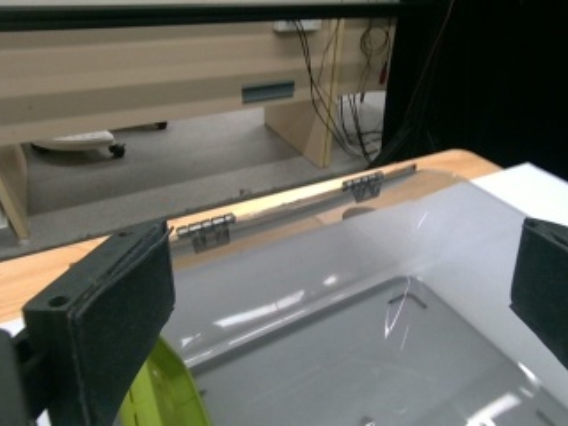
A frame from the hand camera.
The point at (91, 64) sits 1.12 m from the camera.
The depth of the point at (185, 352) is 0.25 m.
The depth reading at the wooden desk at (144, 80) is 1.22 m.
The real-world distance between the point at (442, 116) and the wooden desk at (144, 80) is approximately 1.04 m.
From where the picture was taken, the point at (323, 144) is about 1.68 m away.
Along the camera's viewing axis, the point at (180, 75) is 1.25 m out.
